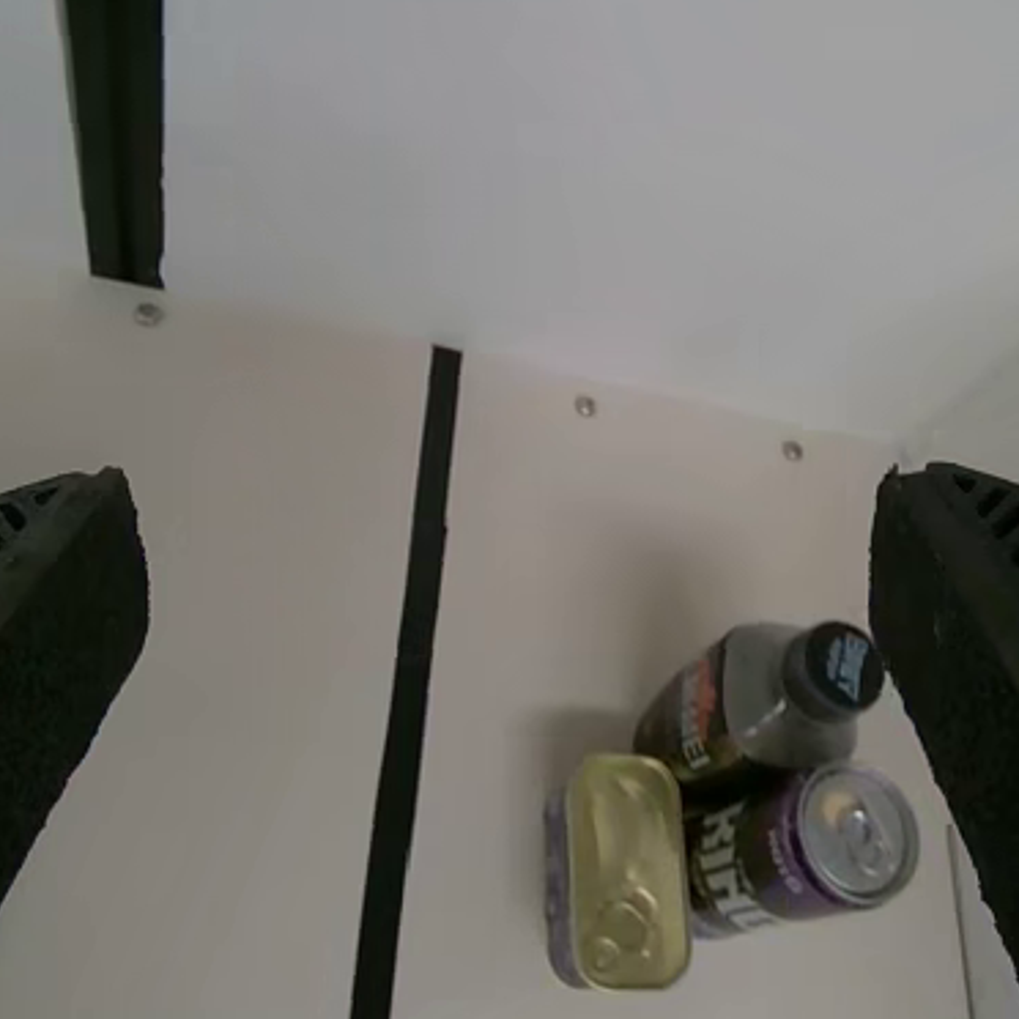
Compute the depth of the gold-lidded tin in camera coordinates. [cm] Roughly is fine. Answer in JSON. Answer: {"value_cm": 49}
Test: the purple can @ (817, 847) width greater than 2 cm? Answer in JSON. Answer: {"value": true}
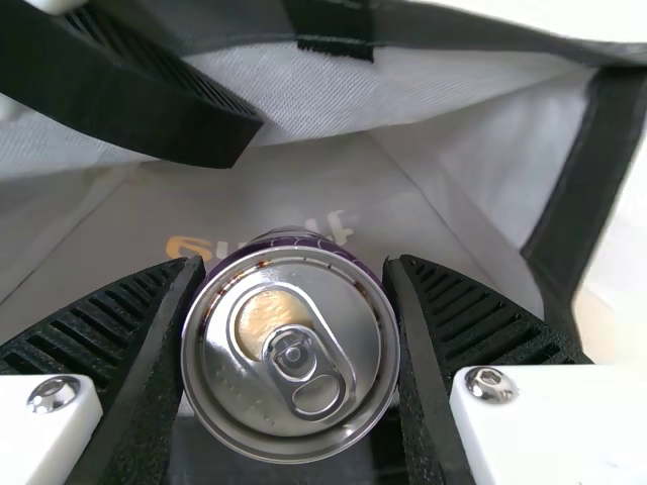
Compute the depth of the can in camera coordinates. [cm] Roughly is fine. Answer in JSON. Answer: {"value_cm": 10}
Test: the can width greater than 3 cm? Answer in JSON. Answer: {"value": true}
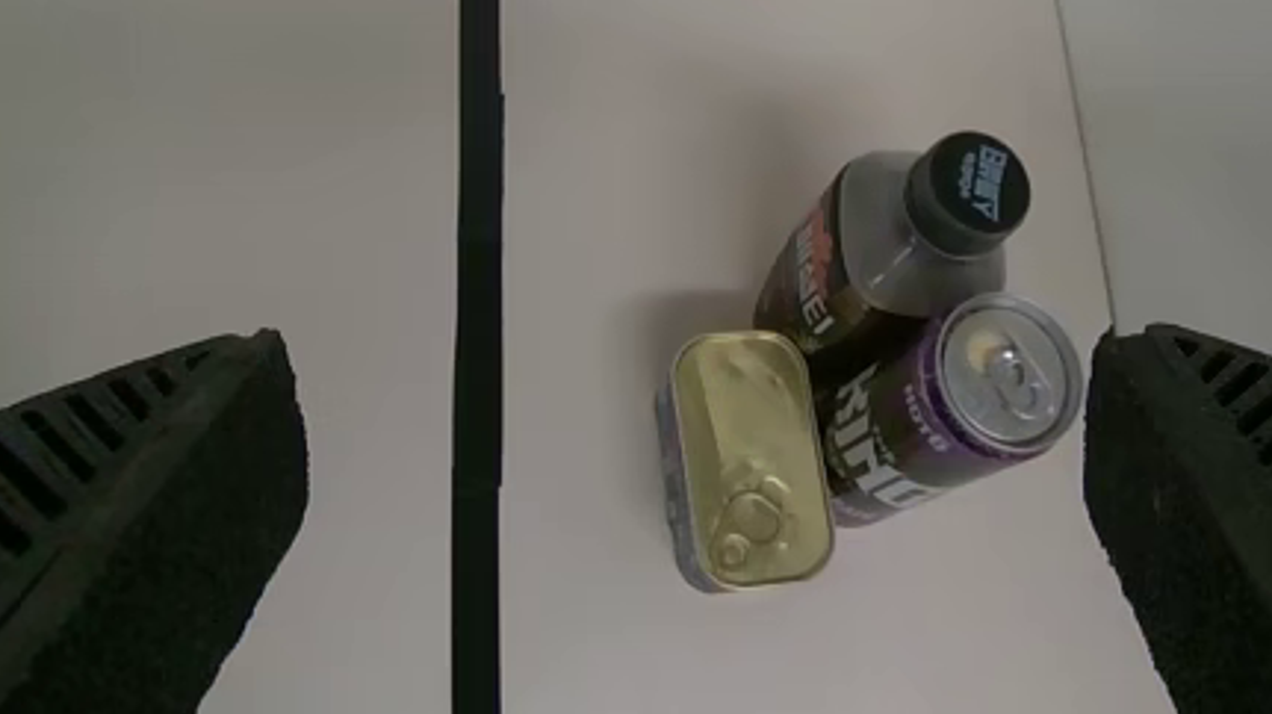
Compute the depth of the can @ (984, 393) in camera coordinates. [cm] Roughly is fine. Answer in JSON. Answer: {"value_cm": 38}
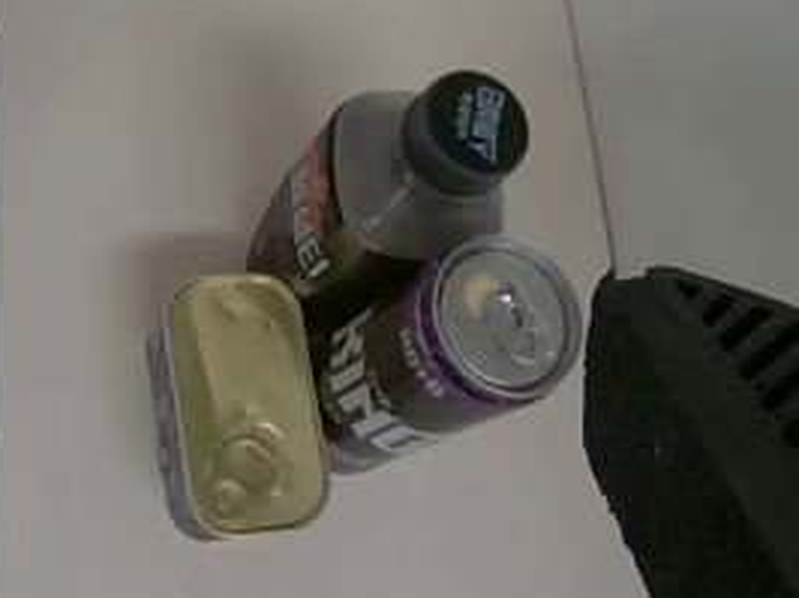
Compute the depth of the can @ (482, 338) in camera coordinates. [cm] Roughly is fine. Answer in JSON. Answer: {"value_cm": 38}
